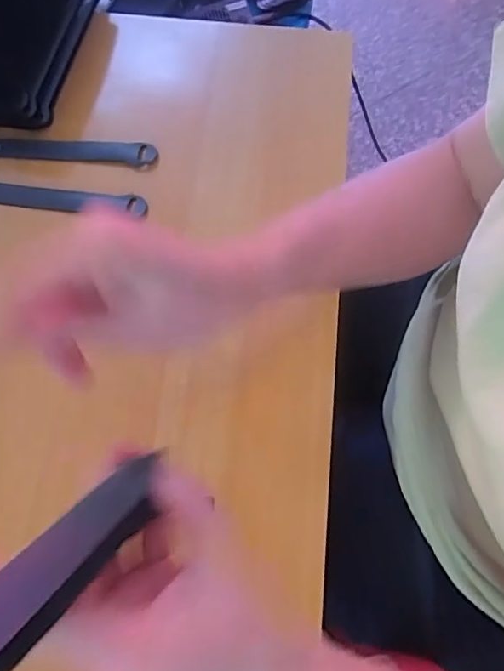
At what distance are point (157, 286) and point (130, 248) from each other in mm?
21

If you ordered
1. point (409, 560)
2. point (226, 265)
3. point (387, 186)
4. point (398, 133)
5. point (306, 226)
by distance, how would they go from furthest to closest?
point (398, 133)
point (409, 560)
point (387, 186)
point (306, 226)
point (226, 265)

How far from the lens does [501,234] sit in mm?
238

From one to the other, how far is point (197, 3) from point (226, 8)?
47 mm

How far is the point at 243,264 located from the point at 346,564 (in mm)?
283

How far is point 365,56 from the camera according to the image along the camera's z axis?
119.1 cm

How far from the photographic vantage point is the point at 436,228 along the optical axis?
0.352 metres

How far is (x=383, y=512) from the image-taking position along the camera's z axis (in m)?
0.452

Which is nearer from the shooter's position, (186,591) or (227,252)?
(186,591)

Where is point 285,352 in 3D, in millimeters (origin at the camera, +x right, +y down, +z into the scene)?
(27, 11, 402)

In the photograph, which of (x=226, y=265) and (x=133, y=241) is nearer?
(x=133, y=241)

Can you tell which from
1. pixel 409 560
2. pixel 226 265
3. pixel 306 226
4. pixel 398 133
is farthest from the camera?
pixel 398 133

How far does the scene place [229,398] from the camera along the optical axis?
403 millimetres

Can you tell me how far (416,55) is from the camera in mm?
1226

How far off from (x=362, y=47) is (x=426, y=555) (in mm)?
1200

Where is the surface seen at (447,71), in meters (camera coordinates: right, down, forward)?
(0.503, -0.683, 1.213)

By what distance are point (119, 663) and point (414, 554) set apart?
0.287 metres

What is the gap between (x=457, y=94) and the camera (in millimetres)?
1167

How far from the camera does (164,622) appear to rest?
0.735 feet

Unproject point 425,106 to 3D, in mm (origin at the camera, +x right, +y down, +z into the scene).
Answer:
(414, -548, 1145)

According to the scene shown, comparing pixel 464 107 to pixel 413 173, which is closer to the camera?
pixel 413 173

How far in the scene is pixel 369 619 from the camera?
0.421 meters

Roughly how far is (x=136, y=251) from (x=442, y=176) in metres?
0.228
